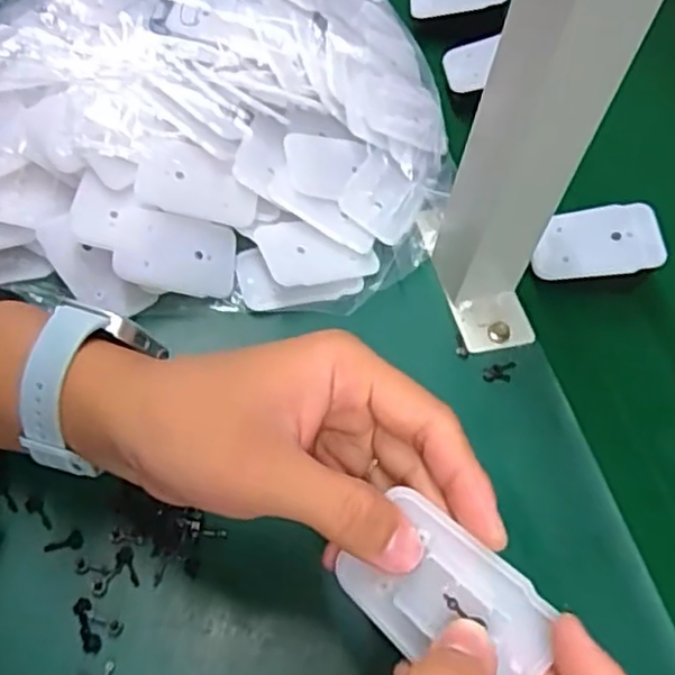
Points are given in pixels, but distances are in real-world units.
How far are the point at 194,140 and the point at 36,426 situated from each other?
0.189 m

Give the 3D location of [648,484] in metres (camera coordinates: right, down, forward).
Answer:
(0.154, 0.072, 0.381)

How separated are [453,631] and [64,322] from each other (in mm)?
185

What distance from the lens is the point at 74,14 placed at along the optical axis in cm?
43.1

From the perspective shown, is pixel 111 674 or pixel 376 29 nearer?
pixel 111 674

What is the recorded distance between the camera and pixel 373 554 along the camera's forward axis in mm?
239

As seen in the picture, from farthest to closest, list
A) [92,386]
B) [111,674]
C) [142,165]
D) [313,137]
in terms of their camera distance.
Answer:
1. [313,137]
2. [142,165]
3. [111,674]
4. [92,386]

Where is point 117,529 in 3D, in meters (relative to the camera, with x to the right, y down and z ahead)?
(-0.102, 0.088, 0.340)

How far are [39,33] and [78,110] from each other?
8.6 cm

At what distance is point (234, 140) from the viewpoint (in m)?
0.418

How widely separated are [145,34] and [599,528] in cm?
37.4

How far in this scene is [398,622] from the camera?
9.78 inches

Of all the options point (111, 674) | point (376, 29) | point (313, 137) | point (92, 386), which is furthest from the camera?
point (376, 29)

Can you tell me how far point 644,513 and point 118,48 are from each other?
39.1cm

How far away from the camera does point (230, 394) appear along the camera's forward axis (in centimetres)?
24.5

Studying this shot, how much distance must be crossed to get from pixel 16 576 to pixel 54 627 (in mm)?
30

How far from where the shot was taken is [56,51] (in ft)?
1.391

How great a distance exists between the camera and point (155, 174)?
39.7 cm

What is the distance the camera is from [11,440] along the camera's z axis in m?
0.309

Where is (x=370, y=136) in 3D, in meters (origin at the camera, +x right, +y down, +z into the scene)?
(0.020, -0.123, 0.441)

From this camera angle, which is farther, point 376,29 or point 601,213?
point 376,29

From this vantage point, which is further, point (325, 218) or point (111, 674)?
point (325, 218)

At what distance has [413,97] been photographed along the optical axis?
463mm
